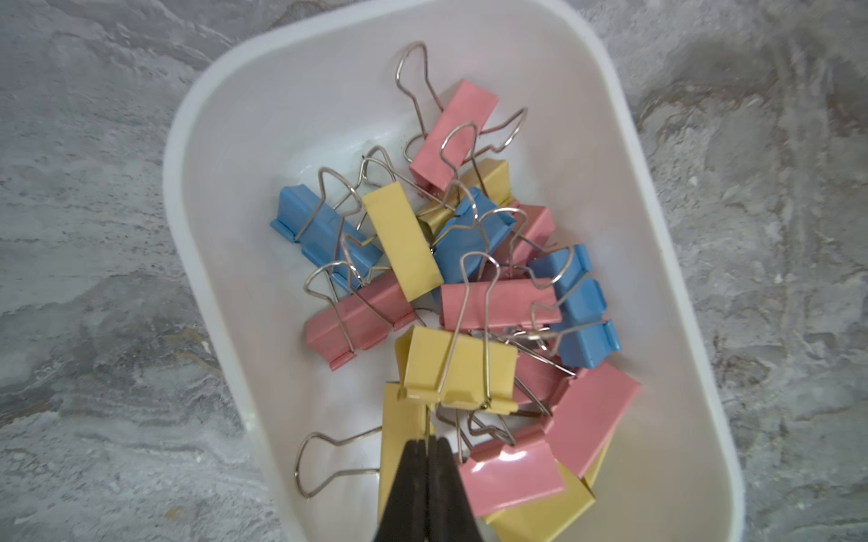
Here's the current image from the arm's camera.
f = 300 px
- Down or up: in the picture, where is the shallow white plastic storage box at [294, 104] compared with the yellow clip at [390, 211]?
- up
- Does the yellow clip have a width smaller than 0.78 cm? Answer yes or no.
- no
